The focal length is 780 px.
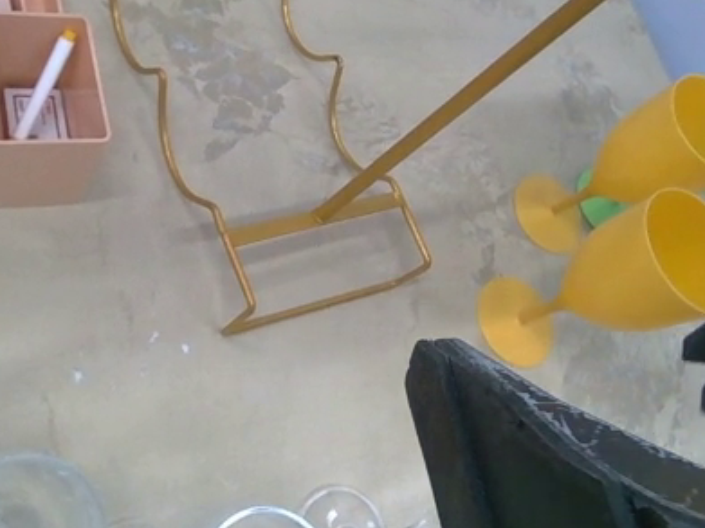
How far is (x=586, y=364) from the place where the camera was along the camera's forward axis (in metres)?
0.669

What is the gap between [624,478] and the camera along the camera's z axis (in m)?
0.090

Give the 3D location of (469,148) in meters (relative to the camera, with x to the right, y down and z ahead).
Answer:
(0.099, -0.101, 0.689)

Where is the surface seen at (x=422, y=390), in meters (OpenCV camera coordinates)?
(0.013, 0.024, 0.150)

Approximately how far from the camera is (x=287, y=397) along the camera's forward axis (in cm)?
51.5

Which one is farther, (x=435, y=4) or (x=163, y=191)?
(x=435, y=4)

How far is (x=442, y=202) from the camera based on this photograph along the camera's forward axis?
0.650m

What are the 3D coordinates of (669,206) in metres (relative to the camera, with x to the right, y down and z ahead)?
(0.199, -0.037, 0.523)

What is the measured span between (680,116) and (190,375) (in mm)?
398

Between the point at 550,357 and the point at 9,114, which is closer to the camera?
the point at 9,114

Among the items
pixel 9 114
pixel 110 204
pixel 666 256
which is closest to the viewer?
pixel 9 114

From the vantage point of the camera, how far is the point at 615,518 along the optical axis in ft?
0.282

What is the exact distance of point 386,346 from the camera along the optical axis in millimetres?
571

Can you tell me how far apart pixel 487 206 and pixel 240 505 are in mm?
334

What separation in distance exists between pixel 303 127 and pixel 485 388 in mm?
494

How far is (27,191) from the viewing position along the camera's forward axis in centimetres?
44.1

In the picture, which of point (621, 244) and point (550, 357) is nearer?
point (621, 244)

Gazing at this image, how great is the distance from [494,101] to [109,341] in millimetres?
432

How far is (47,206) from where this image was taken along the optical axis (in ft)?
1.537

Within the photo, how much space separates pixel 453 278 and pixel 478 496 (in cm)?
50.3

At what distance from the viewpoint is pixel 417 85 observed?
0.684m

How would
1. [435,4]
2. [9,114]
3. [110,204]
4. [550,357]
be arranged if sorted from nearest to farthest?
[9,114] → [110,204] → [550,357] → [435,4]

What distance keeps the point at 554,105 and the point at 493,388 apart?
0.691 m
